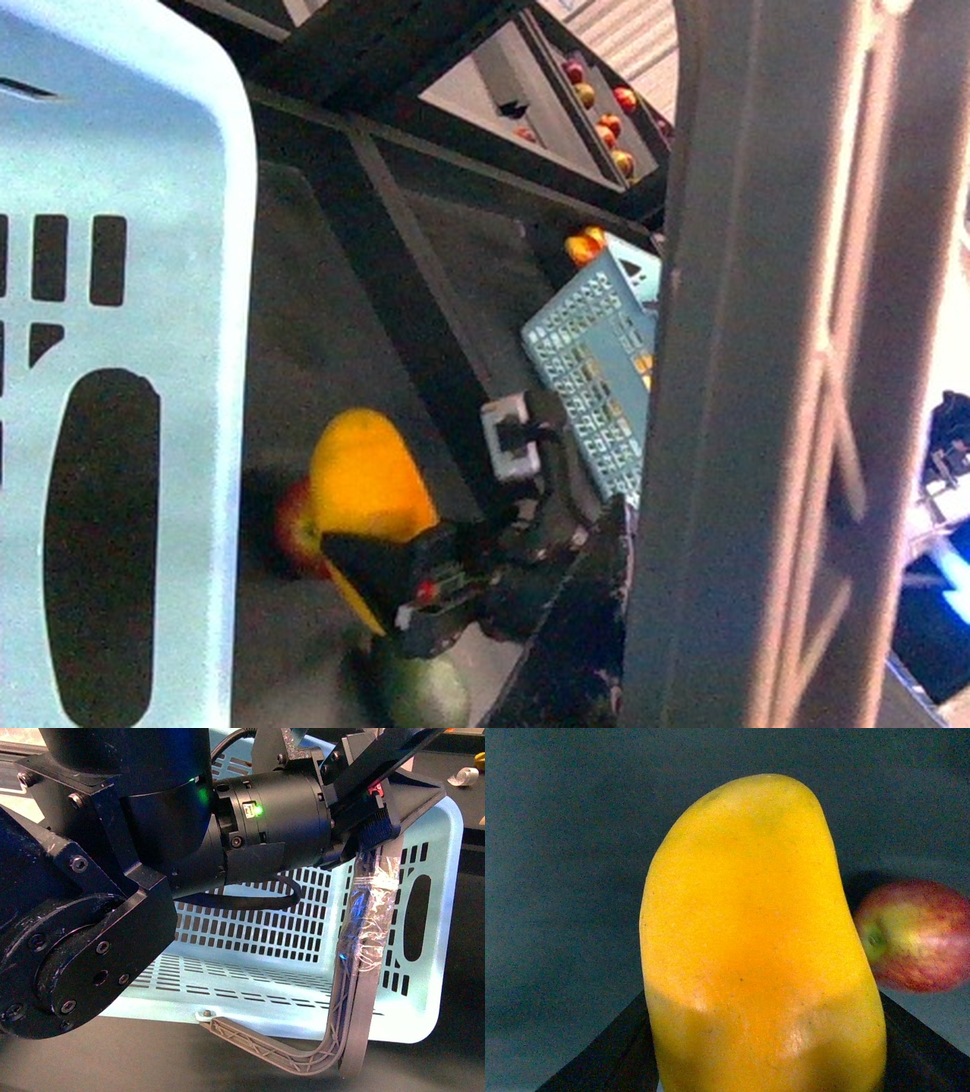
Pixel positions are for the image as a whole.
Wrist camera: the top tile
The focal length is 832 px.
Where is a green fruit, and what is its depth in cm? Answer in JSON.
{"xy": [424, 698], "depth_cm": 54.5}
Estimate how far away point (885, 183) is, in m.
0.056
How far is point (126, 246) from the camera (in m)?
0.225
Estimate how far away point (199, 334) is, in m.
0.233
